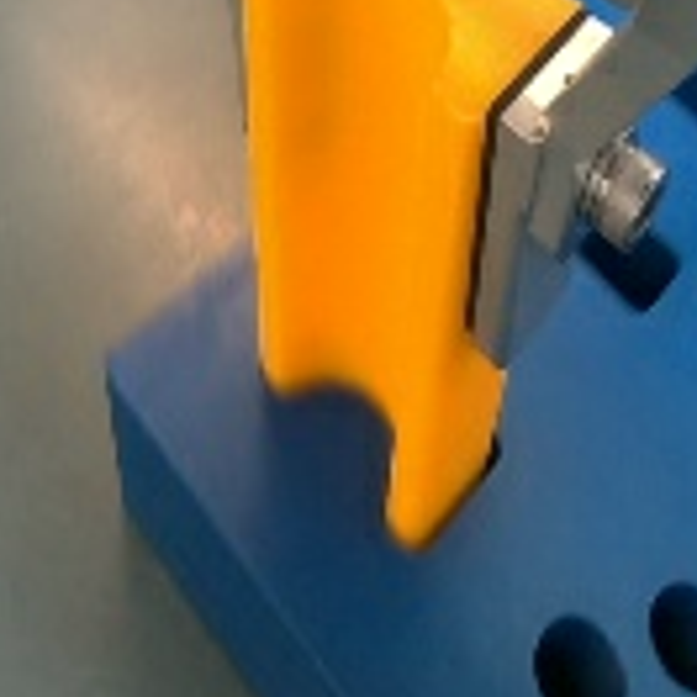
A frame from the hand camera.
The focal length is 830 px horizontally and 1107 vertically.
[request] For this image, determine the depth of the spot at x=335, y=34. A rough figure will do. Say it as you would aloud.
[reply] one hundred thirty-four millimetres
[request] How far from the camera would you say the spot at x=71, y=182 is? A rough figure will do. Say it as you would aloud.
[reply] two hundred seventy-three millimetres
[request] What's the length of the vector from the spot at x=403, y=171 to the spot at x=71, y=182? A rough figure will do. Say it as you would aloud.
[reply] one hundred sixty-eight millimetres
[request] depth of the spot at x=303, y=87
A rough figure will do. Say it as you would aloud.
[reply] one hundred thirty-eight millimetres
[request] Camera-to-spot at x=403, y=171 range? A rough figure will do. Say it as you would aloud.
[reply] one hundred forty millimetres
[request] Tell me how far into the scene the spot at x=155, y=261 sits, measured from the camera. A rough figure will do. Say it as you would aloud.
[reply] two hundred sixty-one millimetres
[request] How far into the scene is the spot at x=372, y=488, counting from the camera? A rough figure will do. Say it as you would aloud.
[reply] one hundred seventy-seven millimetres
